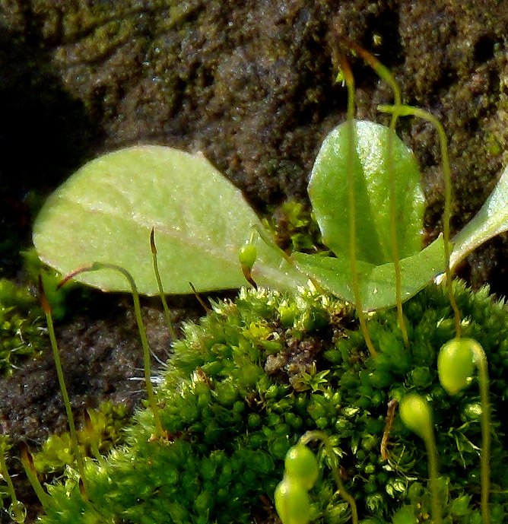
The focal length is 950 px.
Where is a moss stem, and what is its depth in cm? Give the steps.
Pixel: (353, 203)
Endpoints: (341, 57), (373, 356)
Apparent size = √((373 - 341)² + (356 - 57)²) = 301 px
Physical size ≈ 1.1 cm
Depth = focal length × physical size / apparent size = 950 × 1.1 / 301 = 3.5 cm
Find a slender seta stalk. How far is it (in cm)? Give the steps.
Pixel: (389, 154)
Endpoints: (371, 54), (407, 346)
Apparent size = √((407 - 371)² + (346 - 54)²) = 294 px
Physical size ≈ 1.0 cm
Depth = focal length × physical size / apparent size = 950 × 1.0 / 294 = 3.2 cm
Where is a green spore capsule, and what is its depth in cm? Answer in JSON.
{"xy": [456, 364], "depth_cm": 3.1}
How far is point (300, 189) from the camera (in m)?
0.05
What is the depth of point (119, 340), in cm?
4.5
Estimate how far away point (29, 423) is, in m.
0.04
